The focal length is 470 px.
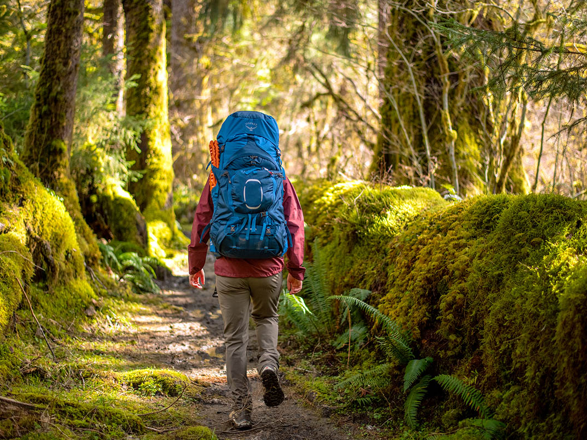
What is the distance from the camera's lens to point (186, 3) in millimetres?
18741

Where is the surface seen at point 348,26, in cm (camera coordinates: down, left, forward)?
(-425, -121, 1042)

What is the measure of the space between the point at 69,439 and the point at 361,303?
2764 millimetres

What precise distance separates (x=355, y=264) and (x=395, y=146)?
3.53m

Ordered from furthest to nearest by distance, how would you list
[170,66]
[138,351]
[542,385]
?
[170,66] > [138,351] > [542,385]

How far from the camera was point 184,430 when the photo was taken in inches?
143

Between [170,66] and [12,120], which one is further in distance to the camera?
[170,66]

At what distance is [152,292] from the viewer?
834 centimetres

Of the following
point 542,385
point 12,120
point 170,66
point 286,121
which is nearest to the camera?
point 542,385

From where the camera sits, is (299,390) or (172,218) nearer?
(299,390)

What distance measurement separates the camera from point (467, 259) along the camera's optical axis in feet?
13.3

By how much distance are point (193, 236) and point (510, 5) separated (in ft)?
19.5

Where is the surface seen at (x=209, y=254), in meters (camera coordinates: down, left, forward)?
(0.96, 2.32, 13.22)

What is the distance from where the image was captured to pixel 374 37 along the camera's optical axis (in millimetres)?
11319

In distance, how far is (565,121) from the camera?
9.91m

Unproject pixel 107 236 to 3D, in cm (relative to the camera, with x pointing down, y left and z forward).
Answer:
(32, 364, 930)

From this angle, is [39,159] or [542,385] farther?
[39,159]

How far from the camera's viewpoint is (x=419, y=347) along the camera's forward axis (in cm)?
415

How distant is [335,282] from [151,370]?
2.69 meters

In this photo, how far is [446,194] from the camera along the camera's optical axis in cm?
620

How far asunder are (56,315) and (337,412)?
3323 mm

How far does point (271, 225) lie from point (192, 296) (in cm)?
547

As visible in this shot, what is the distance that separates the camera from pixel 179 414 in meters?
4.01
